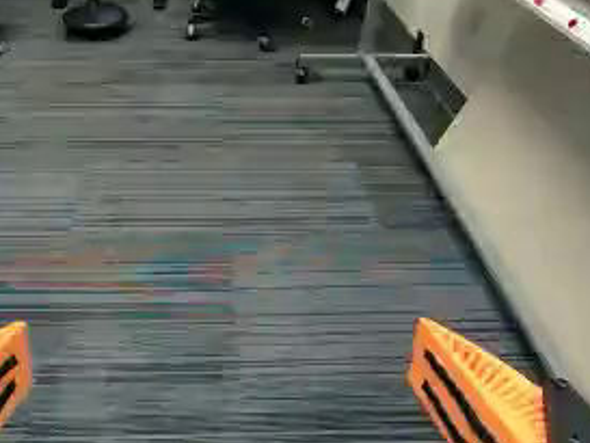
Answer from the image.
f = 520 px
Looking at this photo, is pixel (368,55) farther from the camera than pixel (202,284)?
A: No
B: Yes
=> B
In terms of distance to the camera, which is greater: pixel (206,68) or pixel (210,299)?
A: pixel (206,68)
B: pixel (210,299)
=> A
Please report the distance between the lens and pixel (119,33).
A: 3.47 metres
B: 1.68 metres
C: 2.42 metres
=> C
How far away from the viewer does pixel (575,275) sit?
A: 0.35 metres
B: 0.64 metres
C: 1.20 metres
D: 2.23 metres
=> C
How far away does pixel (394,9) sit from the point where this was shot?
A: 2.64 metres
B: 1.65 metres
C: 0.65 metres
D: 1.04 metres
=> A
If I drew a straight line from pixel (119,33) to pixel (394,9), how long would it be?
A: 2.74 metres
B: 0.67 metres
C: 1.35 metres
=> C
